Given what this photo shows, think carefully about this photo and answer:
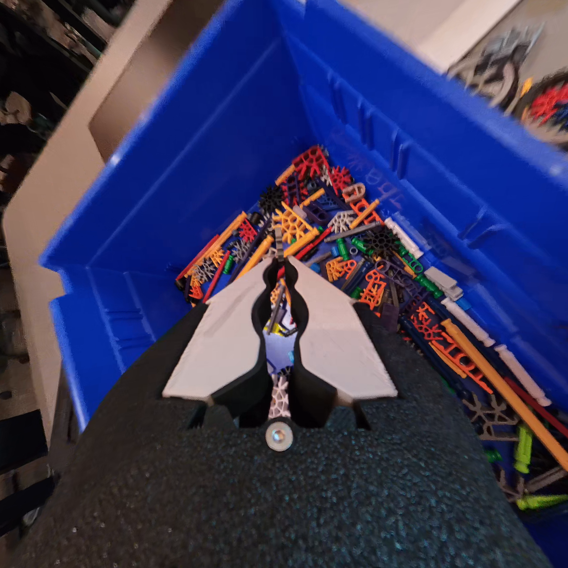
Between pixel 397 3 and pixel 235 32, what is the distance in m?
0.151

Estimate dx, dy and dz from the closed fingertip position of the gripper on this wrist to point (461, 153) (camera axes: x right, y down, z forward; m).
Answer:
(0.059, -0.028, -0.073)

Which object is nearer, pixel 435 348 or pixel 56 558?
pixel 56 558

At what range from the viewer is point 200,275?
0.740 feet

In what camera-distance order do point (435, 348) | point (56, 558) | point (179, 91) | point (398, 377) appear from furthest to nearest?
point (435, 348)
point (179, 91)
point (398, 377)
point (56, 558)

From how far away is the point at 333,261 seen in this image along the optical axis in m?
0.177

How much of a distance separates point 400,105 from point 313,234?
9.7 cm

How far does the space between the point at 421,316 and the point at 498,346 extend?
0.041m

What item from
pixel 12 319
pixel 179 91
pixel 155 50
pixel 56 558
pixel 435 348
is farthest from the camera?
pixel 12 319

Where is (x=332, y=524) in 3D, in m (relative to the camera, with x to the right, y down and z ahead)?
(0.008, 0.040, 0.040)

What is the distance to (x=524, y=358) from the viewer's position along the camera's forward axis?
0.126 metres

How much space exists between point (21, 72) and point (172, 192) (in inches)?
75.72

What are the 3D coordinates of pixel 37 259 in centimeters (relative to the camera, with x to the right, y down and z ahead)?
(-38.6, -3.8, 37.3)

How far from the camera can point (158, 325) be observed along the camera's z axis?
0.193 metres

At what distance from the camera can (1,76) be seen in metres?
1.006

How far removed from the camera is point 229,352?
0.246ft

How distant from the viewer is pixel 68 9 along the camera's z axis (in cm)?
108.0

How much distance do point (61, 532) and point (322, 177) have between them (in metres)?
0.206

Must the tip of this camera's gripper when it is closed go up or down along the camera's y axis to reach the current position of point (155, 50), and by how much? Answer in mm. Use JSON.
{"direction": "up", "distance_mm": 276}

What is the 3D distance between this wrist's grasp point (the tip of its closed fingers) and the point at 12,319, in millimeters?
2883

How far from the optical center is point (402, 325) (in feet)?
0.501

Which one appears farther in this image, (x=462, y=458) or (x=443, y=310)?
(x=443, y=310)

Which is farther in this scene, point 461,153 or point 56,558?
point 461,153

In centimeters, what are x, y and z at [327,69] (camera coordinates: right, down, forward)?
(2.1, -10.2, 11.4)

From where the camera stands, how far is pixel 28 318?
367 millimetres

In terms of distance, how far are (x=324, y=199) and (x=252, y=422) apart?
0.181 meters

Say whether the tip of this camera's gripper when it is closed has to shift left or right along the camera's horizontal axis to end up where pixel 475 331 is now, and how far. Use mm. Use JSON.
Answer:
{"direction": "right", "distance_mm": 110}
